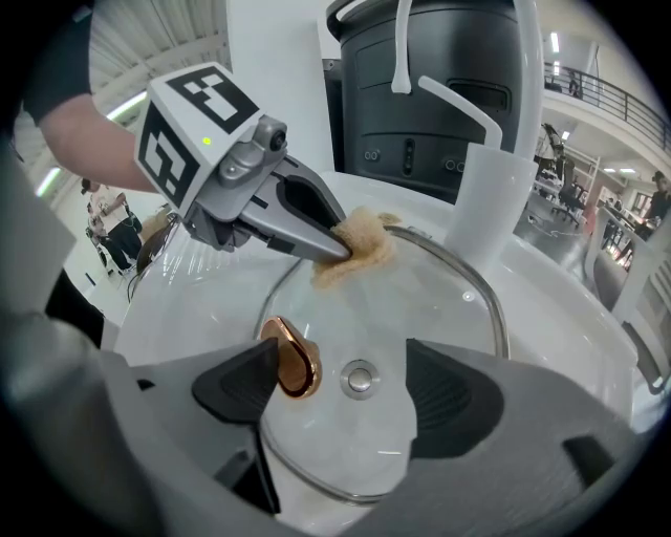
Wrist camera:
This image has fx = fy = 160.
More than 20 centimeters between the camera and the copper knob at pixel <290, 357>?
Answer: no
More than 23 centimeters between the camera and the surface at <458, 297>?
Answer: no
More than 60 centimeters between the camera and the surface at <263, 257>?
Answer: no
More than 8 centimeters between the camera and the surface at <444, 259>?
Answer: yes
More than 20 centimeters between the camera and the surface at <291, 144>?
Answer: yes
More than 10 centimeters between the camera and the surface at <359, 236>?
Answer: yes
